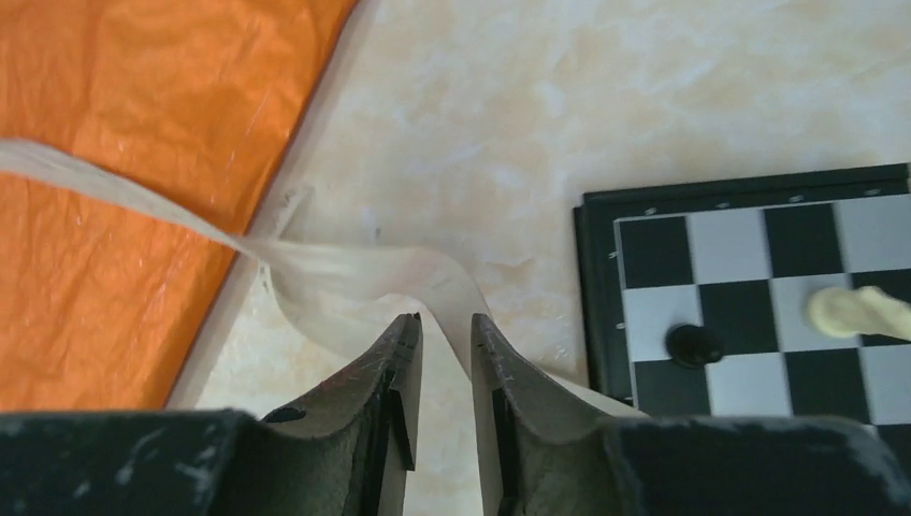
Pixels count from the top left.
How much does the wrist need to advance for the fingertips to be even with the ribbon near <355, 263> (cm)? Answer: 10 cm
am I lined up on the ribbon near <355, 263> to within 5.1 cm Answer: no
Need the left-right offset of the chessboard near <752, 269> wrt the fingertips. (in cm) Answer: right: 15 cm
